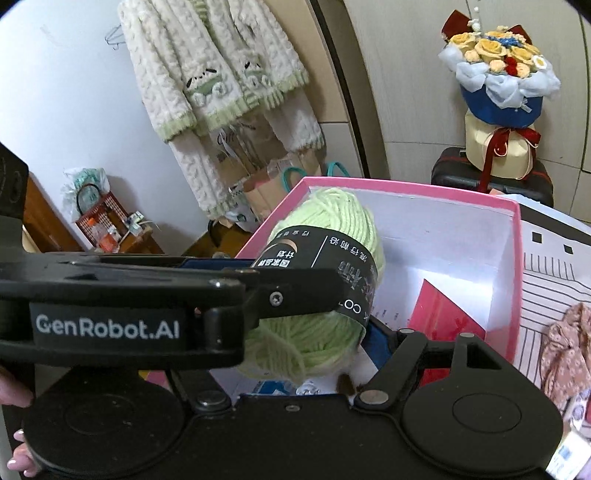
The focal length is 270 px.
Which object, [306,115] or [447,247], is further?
[306,115]

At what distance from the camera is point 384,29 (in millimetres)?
540

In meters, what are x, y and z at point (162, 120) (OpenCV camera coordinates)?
(-0.365, -0.383, 0.652)

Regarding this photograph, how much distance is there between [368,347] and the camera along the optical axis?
11.8cm

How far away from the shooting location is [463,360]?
0.064m

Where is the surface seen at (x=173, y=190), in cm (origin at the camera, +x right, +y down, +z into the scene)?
(-63.2, -34.7, 134.7)

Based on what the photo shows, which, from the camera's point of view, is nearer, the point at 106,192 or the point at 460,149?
the point at 460,149

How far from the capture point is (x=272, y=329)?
0.110 metres

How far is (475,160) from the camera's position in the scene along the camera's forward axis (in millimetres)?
532

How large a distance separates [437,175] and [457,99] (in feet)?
0.819

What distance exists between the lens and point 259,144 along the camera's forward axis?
50.49 inches

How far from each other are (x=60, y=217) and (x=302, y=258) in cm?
138.0

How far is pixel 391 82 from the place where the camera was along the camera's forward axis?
0.661 m

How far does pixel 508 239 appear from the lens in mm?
166

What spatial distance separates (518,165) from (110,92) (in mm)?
1548

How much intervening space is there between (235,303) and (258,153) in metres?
1.402

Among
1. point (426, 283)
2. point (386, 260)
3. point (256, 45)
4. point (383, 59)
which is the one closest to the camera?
point (426, 283)

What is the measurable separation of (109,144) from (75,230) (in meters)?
0.440

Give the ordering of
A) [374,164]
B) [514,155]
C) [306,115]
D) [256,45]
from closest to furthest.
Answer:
[514,155]
[256,45]
[306,115]
[374,164]

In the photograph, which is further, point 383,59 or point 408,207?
point 383,59

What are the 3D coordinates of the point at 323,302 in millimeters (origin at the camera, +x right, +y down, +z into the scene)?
(12, 17, 100)

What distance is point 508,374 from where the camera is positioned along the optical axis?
0.051 meters

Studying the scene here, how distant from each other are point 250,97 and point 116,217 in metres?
0.721
